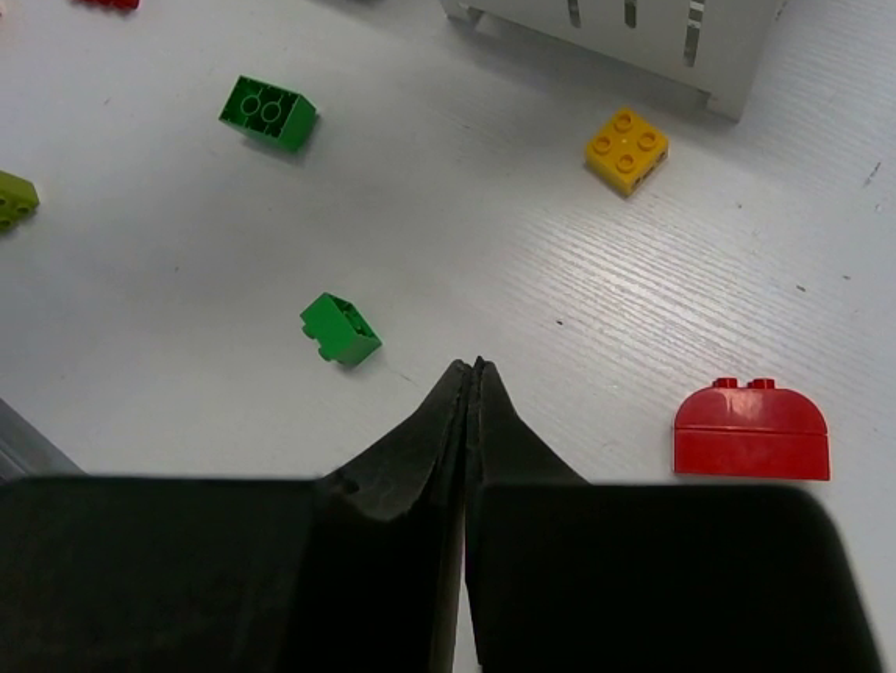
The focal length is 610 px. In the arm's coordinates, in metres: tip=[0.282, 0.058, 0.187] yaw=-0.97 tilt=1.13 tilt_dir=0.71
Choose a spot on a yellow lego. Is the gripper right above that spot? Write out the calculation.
Yellow lego: at (629, 145)
Going straight down, the gripper lands at: (558, 417)
Error right in the picture ≈ 0.041 m
Error up in the picture ≈ 0.138 m
Picture right, in the arm's axes = (cos(yaw), sin(yaw)) = (cos(-0.97), sin(-0.97)) = (0.565, -0.825)
Picture up, in the arm's axes = (-sin(yaw), cos(yaw)) = (0.825, 0.565)
Move = error right · picture right + error up · picture up = 0.041 · (0.565, -0.825) + 0.138 · (0.825, 0.565) = (0.137, 0.044) m
Target = tip + move = (0.282, 0.058) + (0.137, 0.044) = (0.419, 0.102) m
Length of the move = √(0.137² + 0.044²) = 0.144 m
Lined up (within 0.02 m)? 0.144 ≥ 0.02, so no
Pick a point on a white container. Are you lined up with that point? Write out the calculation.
White container: at (678, 0)
Going straight down, the gripper lands at: (558, 417)
Error right in the picture ≈ 0.064 m
Error up in the picture ≈ 0.171 m
Picture right, in the arm's axes = (cos(yaw), sin(yaw)) = (cos(-0.97), sin(-0.97)) = (0.565, -0.825)
Picture up, in the arm's axes = (-sin(yaw), cos(yaw)) = (0.825, 0.565)
Move = error right · picture right + error up · picture up = 0.064 · (0.565, -0.825) + 0.171 · (0.825, 0.565) = (0.177, 0.044) m
Target = tip + move = (0.282, 0.058) + (0.177, 0.044) = (0.459, 0.102) m
Length of the move = √(0.177² + 0.044²) = 0.182 m
Lined up (within 0.02 m)? 0.182 ≥ 0.02, so no
